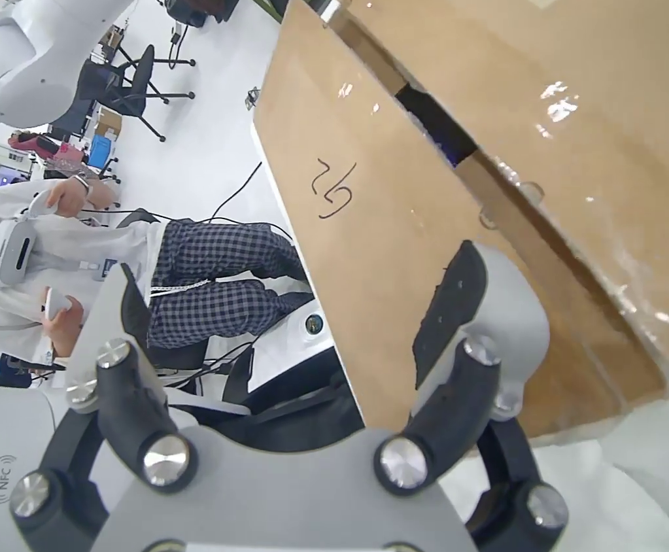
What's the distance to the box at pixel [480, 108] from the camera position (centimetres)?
14.6 cm, roughly.

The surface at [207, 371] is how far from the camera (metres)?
0.943 m.

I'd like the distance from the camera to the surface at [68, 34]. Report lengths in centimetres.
Estimated at 26.7 cm.

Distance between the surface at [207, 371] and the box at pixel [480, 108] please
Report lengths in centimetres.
About 99.6 cm apart.

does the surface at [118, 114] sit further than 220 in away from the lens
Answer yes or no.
No.

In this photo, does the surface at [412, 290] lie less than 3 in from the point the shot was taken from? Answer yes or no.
No.

